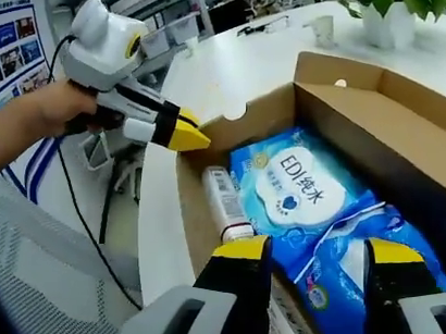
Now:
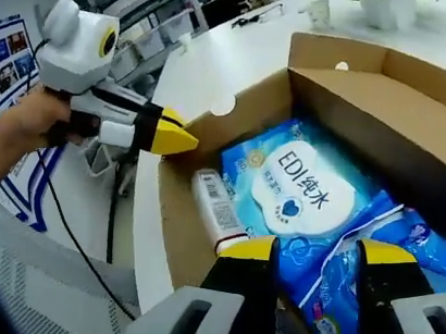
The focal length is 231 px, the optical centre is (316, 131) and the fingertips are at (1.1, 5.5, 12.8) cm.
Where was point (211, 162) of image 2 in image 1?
[220, 160]
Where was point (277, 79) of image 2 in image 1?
[284, 92]
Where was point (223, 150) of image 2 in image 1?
[232, 151]
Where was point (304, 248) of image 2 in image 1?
[300, 236]
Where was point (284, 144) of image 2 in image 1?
[286, 149]
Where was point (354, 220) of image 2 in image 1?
[342, 213]
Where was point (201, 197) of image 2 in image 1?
[212, 190]
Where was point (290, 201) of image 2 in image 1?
[290, 197]
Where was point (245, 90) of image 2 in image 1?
[255, 99]
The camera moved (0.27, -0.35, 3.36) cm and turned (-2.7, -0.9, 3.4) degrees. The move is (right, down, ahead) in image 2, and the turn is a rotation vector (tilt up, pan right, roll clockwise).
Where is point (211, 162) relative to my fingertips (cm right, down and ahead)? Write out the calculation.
In image 1: (220, 160)
Lens distortion: too large to triangulate
Estimated depth ≈ 21.8 cm
Right of the camera ≈ -10.7 cm
Down from the camera ≈ 3.2 cm
Offset = (right, down, depth) - fingertips = (-10.7, 3.2, 21.8) - (1.1, 5.5, 12.8) = (-11.8, -2.3, 9.0) cm
Between the fingers? no
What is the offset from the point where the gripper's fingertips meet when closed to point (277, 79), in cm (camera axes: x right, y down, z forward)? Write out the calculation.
In image 1: (284, 92)
Lens distortion: small
Without the rotation = (284, 92) rotated by (2.7, 0.9, -3.4) degrees = (285, 83)
Disparity in x = 285 - 277 = 8 px, too small to triangulate
Estimated depth ≈ 22.7 cm
Right of the camera ≈ -3.9 cm
Down from the camera ≈ -5.3 cm
Offset = (right, down, depth) - fingertips = (-3.9, -5.3, 22.7) - (1.1, 5.5, 12.8) = (-5.0, -10.8, 9.9) cm
Between the fingers? no
